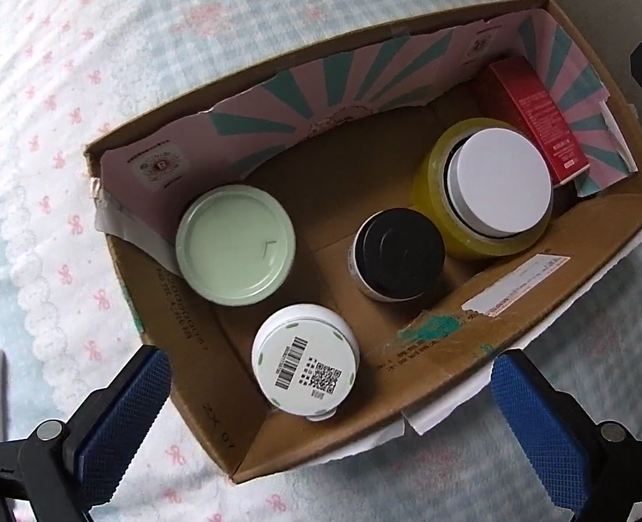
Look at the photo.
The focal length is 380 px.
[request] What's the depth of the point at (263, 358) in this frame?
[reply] It's roughly 14.2 centimetres from the lens.
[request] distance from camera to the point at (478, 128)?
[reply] The camera is 22.9 centimetres from the point at (478, 128).
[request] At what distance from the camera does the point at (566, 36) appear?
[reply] Maybe 19.4 centimetres.
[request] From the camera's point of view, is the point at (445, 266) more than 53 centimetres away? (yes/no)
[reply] no
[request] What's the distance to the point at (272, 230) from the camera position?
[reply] 21.4 centimetres from the camera.
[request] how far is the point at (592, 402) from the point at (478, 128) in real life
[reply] Around 24.4 centimetres.
